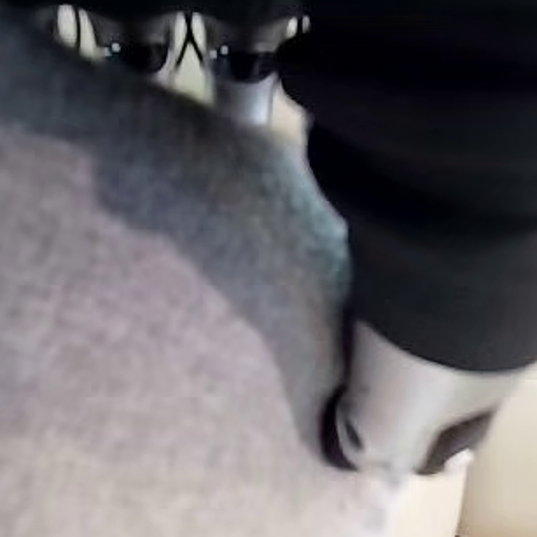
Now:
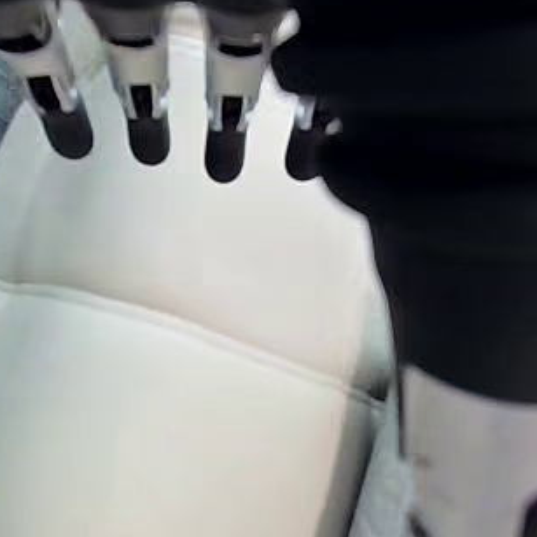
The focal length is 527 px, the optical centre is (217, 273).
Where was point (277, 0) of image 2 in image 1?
on the gripper
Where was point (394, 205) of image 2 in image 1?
on the gripper
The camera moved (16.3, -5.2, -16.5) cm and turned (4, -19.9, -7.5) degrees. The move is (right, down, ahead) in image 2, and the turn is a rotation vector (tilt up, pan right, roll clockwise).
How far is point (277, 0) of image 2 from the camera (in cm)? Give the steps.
In image 1: it moves with the camera, so can't triangulate
Depth ≈ 6.1 cm
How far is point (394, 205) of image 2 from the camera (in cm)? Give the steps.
In image 1: it moves with the camera, so can't triangulate
Depth ≈ 6.1 cm
